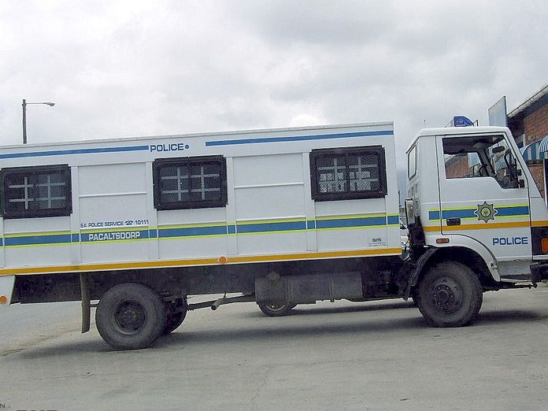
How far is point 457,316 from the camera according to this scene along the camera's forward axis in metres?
11.1

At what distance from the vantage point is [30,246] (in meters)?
11.2

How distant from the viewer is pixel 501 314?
12.5 meters

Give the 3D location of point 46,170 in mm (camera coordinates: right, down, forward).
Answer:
(-3427, -527, 11300)

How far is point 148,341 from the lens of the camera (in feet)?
36.8

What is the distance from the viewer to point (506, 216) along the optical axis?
11111 mm

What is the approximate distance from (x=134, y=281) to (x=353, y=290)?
131 inches

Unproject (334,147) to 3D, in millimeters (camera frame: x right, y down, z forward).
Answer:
(889, -854, 11103)

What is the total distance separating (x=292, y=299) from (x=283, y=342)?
659 mm

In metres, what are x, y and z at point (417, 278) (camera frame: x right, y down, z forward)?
(2.10, 1.07, 11.05)

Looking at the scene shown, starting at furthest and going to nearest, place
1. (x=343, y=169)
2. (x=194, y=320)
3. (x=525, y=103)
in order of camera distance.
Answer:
(x=525, y=103), (x=194, y=320), (x=343, y=169)

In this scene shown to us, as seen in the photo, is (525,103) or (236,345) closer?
(236,345)

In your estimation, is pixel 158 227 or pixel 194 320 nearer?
pixel 158 227

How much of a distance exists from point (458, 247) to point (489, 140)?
173cm

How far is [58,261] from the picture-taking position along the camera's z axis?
11162mm

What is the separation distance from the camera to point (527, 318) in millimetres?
11852

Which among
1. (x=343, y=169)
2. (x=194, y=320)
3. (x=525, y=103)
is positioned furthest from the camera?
(x=525, y=103)

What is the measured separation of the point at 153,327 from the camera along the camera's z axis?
11.2m

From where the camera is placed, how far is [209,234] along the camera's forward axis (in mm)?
11119

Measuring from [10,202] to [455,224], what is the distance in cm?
663

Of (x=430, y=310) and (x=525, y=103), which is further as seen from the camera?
(x=525, y=103)

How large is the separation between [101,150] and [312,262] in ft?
11.8

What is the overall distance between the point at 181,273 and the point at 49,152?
270cm
